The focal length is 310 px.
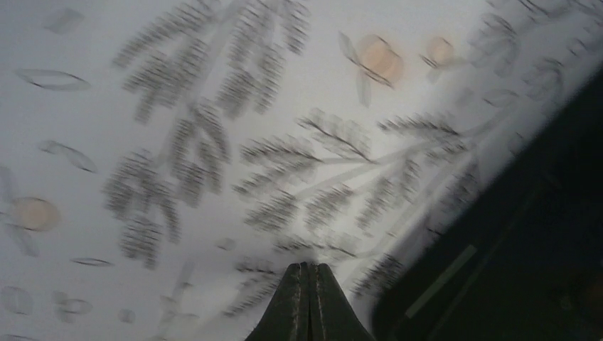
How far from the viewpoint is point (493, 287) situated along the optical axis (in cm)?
9.5

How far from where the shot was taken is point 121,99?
0.248 ft

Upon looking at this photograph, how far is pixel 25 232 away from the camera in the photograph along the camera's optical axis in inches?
3.09

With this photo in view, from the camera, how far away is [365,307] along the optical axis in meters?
0.10

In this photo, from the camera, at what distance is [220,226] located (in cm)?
8.8

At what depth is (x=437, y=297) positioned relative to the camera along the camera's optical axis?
0.315 feet

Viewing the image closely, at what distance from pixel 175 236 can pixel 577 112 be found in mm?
134

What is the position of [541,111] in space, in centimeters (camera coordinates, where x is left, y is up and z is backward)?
(-7.8, 1.9, -9.9)

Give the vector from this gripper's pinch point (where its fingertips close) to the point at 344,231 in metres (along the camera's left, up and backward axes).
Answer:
(-0.011, 0.015, -0.001)

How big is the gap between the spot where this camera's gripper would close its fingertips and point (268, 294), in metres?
0.01

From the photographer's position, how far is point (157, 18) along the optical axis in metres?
0.07

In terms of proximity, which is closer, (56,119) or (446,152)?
(56,119)

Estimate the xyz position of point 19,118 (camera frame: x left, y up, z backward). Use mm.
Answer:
(67, 12, -72)

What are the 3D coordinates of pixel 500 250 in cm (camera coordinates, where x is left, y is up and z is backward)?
(-6.2, -2.5, -9.5)

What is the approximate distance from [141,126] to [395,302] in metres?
0.09

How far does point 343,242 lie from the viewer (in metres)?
0.10

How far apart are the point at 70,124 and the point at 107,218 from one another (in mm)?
26

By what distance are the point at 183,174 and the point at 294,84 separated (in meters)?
0.04

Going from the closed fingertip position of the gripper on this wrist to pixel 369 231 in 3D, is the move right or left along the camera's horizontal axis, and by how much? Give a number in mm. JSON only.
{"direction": "right", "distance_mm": 19}

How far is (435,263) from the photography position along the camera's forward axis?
0.10 metres

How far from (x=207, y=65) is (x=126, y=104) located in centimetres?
2.2
